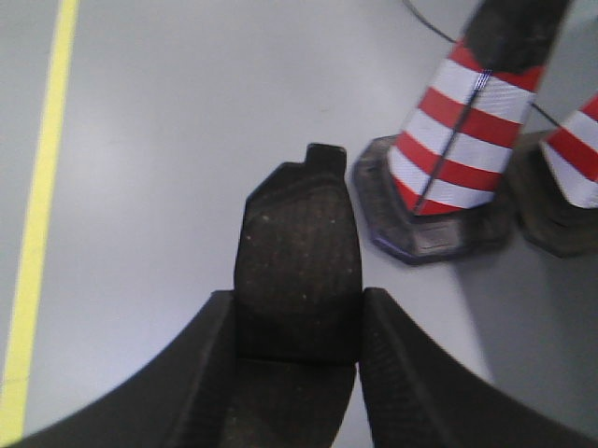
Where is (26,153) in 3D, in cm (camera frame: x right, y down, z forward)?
(-76.0, -15.1, 128.6)

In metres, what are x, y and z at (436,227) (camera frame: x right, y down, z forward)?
(0.325, 0.047, 1.106)

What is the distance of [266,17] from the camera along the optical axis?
1589 millimetres

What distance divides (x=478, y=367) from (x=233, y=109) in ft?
3.093

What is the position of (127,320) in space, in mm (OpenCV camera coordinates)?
(-393, 257, 1050)

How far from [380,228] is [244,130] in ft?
1.645

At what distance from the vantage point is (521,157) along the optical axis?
4.090 feet

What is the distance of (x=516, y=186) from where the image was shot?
1.201 metres

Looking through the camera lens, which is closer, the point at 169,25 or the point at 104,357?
the point at 104,357

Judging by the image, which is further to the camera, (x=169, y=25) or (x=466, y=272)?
(x=169, y=25)

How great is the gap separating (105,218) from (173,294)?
28.6 cm

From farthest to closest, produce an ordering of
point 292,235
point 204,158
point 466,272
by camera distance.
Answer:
point 204,158 → point 466,272 → point 292,235

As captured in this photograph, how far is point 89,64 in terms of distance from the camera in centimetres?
146.5

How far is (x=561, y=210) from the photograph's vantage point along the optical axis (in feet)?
3.716

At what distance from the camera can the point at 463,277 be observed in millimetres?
1112

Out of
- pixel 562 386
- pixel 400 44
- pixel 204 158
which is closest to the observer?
pixel 562 386

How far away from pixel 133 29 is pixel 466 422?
1712 millimetres

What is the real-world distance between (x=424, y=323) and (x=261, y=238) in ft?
3.301

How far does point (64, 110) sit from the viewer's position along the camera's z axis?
1.367 meters

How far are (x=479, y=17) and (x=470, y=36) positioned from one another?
40 mm

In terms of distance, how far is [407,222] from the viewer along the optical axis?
111.2cm

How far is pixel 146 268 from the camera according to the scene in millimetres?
1114

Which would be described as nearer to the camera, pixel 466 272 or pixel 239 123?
pixel 466 272
